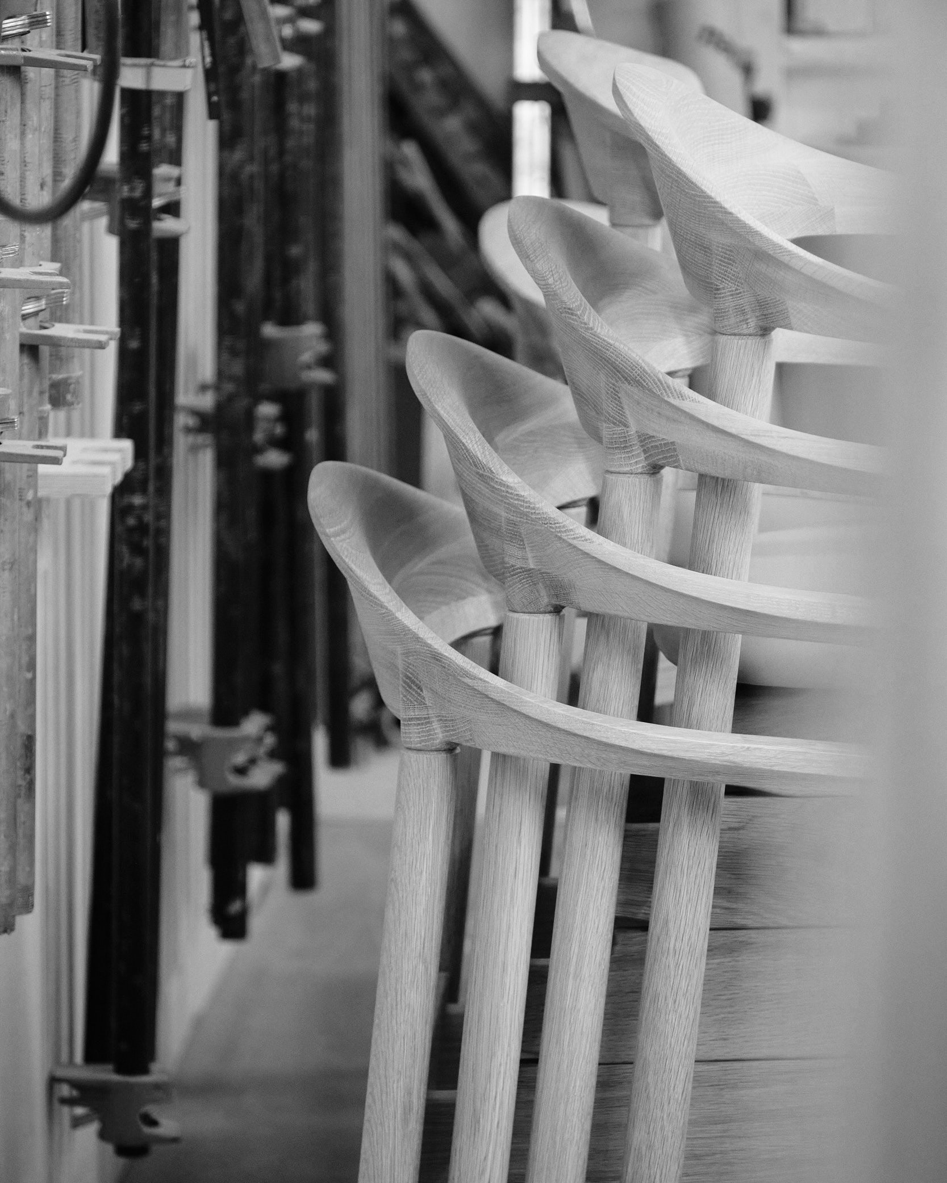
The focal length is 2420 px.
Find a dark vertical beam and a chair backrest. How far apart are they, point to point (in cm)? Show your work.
Dark vertical beam: at (162, 464), depth ≈ 221.5 cm
Chair backrest: at (493, 703), depth ≈ 166.8 cm
Difference in the image plane ≈ 35.6 cm
Depth difference = 221.5 - 166.8 = 54.7 cm
Distance = √(difference in the image plane² + depth difference²) = √(35.6² + 54.7²) = 65.3 cm
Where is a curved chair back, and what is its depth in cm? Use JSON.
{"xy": [578, 550], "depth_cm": 165.1}
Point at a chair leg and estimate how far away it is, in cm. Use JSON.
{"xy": [462, 840], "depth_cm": 199.6}
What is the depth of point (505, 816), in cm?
171.8
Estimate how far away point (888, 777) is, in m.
1.160
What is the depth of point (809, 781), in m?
1.616
